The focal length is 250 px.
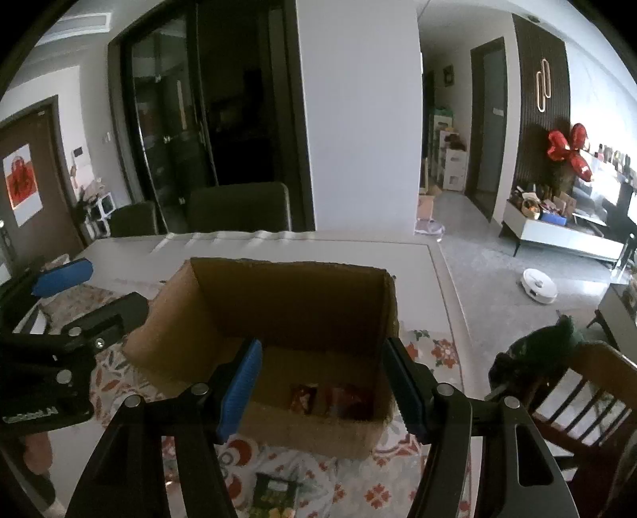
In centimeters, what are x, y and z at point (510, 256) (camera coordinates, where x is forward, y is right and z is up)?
(168.5, 165.2, 15.6)

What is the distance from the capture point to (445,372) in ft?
0.93

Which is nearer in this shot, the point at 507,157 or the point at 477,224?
the point at 507,157

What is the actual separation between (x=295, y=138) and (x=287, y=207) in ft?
2.78

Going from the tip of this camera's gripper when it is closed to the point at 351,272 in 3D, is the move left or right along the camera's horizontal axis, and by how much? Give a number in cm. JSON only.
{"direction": "right", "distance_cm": 2.6}

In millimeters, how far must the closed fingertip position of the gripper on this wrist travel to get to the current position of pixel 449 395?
74

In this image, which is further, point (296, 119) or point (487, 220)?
point (487, 220)

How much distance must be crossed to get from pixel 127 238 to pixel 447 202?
3067 mm

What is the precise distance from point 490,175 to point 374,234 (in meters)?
2.65

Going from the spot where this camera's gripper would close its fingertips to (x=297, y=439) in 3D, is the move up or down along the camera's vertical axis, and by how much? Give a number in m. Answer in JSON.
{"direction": "down", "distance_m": 0.098}

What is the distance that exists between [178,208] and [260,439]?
193.3 cm

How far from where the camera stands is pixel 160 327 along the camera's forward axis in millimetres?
215

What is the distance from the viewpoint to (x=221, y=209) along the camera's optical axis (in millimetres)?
689

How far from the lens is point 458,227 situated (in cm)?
212.4

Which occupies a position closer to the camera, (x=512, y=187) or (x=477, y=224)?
(x=512, y=187)

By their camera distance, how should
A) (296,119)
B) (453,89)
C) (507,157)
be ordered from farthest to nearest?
(453,89), (507,157), (296,119)

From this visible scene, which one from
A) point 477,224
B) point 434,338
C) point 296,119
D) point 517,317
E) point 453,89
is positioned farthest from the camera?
point 453,89

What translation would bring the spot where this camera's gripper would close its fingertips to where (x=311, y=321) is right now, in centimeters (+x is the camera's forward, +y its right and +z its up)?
(15.4, -1.4, -1.8)

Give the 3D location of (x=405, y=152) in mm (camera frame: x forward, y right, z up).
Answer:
(1103, 430, 629)

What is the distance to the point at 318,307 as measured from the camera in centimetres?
26.6

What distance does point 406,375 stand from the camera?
3.37 inches

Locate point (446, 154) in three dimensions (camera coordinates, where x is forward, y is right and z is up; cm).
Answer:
(268.2, 164.9, 160.1)

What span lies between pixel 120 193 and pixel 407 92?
7.310 feet

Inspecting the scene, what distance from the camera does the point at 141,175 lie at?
147.7cm

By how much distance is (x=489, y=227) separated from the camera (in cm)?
211.9

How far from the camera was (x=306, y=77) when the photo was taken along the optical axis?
3.041 ft

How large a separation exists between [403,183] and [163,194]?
175.4 cm
